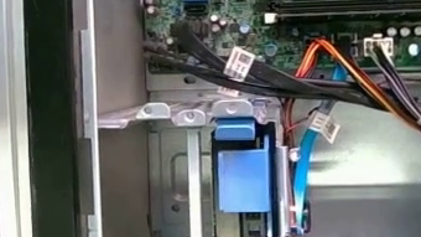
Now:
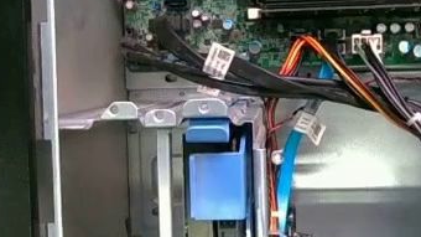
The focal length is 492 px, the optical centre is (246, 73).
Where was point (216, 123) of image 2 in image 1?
[242, 122]
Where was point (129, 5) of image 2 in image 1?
[150, 10]
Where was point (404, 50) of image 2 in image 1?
[413, 52]
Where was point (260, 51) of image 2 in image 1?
[276, 54]
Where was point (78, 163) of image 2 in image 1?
[107, 160]
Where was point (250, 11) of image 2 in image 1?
[267, 16]
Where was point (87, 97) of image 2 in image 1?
[113, 98]
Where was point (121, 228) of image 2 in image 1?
[144, 223]
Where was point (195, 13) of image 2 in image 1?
[213, 17]
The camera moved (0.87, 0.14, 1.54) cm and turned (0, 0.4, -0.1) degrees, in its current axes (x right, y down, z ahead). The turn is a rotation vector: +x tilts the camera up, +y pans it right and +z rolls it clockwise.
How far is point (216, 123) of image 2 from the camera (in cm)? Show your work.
Match in image 1: (242, 122)
Lens distortion: small
With the camera's turn undone = (242, 122) rotated by (0, -0.4, 0.1) degrees = (238, 122)
Disparity in x = 238 - 216 = 22 px
Pixels from centre = 238 - 246 = -8 px
Depth = (focal length * move right - pixels from centre * move ahead) / disparity = (492 * 0.87 - (-8) * 1.54) / 22 = (428.04 - (-12.32)) / 22 = 440.36 / 22 = 20.0 cm
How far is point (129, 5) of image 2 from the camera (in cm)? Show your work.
Match in image 1: (150, 10)
Lens distortion: small
With the camera's turn undone = (150, 10) rotated by (0, -0.4, 0.1) degrees = (147, 10)
Disparity in x = 147 - 129 = 18 px
Pixels from centre = 147 - 246 = -99 px
Depth = (focal length * move right - pixels from centre * move ahead) / disparity = (492 * 0.87 - (-99) * 1.54) / 18 = (428.04 - (-152.46)) / 18 = 580.5 / 18 = 32.2 cm
